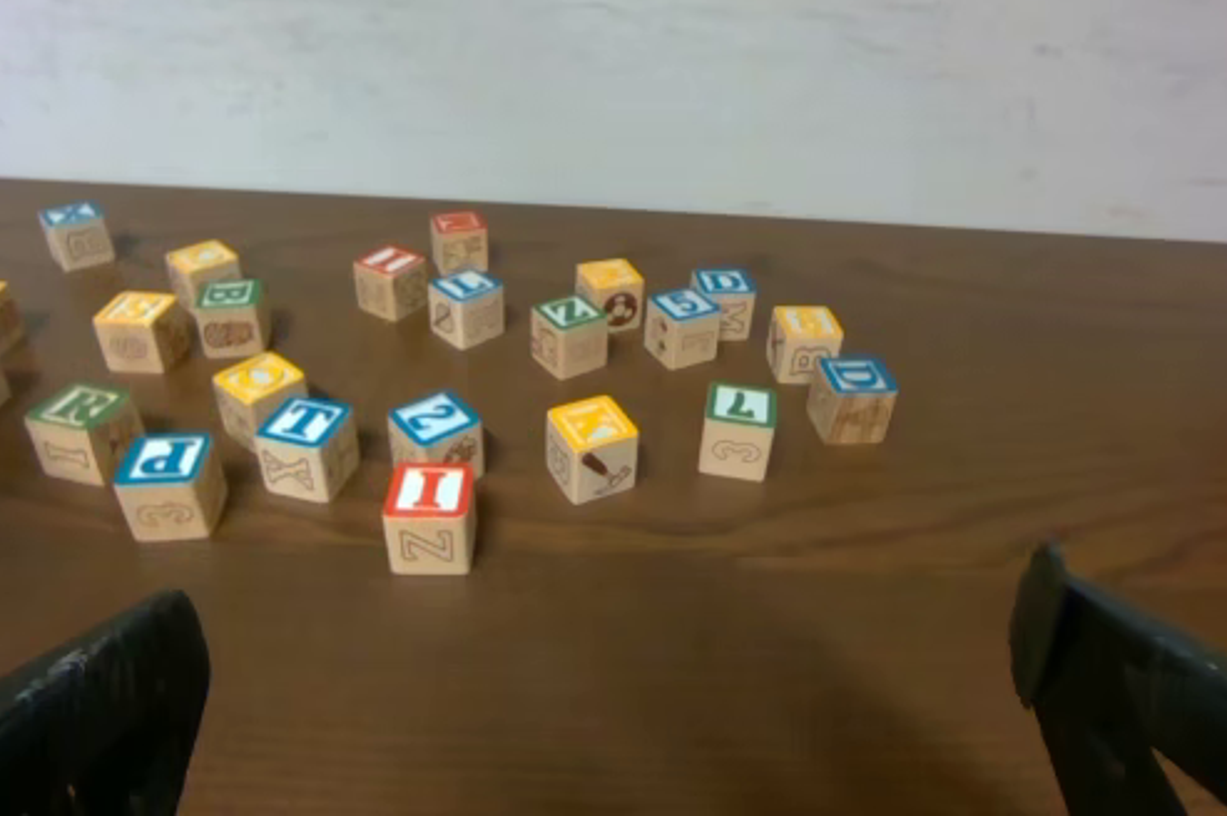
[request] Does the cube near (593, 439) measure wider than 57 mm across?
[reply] Nope
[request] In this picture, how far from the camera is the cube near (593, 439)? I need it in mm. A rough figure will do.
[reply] Approximately 328 mm
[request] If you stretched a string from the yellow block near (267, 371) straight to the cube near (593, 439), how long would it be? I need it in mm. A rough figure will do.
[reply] Approximately 150 mm
